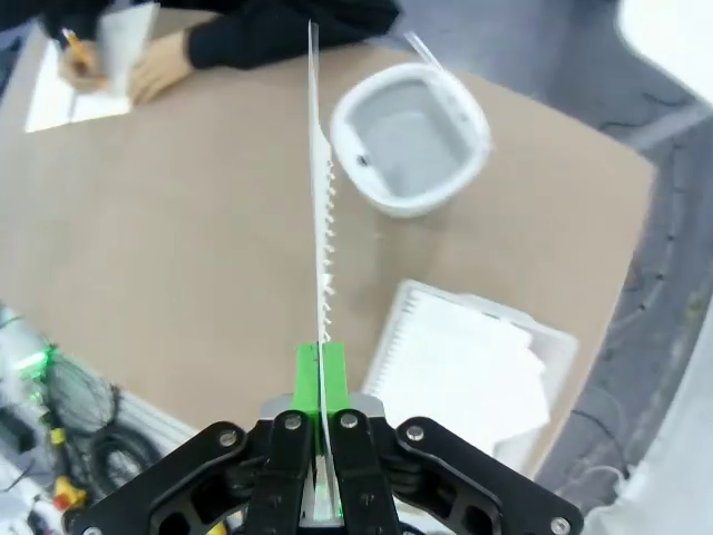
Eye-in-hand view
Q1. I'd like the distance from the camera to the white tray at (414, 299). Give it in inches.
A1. Approximately 19.0 inches.

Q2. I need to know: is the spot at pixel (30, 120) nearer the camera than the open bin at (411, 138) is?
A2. No

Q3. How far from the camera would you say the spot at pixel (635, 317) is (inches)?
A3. 50.3 inches or so.

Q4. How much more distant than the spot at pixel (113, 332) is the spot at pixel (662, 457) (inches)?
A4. 22.5 inches more distance.

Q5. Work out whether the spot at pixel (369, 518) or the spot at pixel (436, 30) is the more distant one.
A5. The spot at pixel (436, 30), I'd say.

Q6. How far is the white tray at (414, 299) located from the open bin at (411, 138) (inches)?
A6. It comes to 7.5 inches.

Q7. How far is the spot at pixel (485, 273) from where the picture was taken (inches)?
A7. It's roughly 19.0 inches from the lens.

